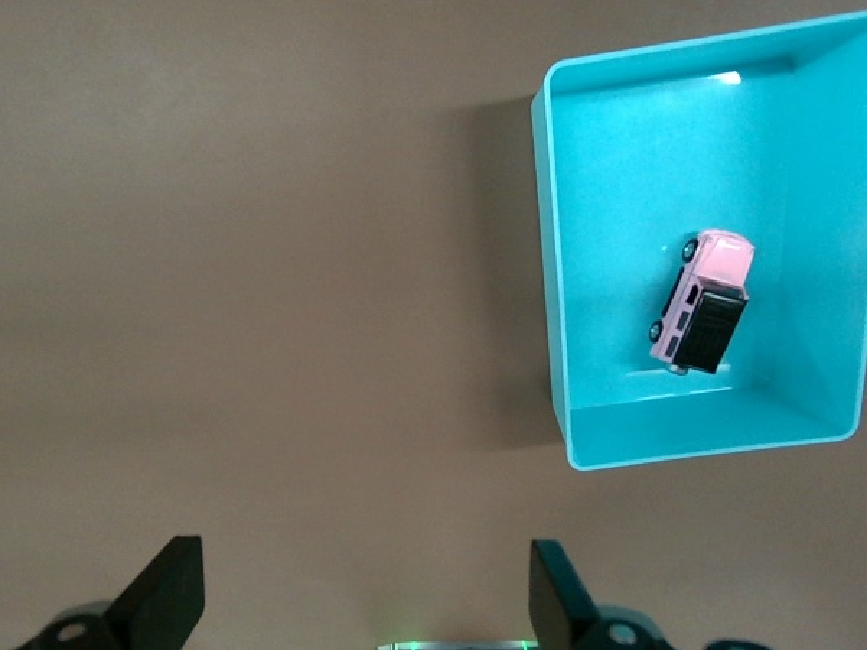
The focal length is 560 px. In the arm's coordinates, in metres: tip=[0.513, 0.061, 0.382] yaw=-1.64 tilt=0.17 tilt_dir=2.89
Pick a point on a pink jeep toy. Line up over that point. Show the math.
Pink jeep toy: at (709, 299)
Going straight down, the gripper lands at: (405, 298)
Error right in the image ≈ 0.262 m
Error up in the image ≈ 0.007 m
Image right, in the arm's axes = (cos(yaw), sin(yaw)) = (cos(-1.64), sin(-1.64)) = (-0.069, -0.998)
Image up, in the arm's axes = (-sin(yaw), cos(yaw)) = (0.998, -0.069)
Move = error right * image right + error up * image up = 0.262 * (-0.069, -0.998) + 0.007 * (0.998, -0.069) = (-0.011, -0.262) m
New position = tip + move = (0.513, 0.061) + (-0.011, -0.262) = (0.502, -0.201) m
Length of the move = sqrt((-0.011)^2 + (-0.262)^2) = 0.262 m
Lined up to begin with (within 0.02 m)? 0.262 >= 0.02, so no
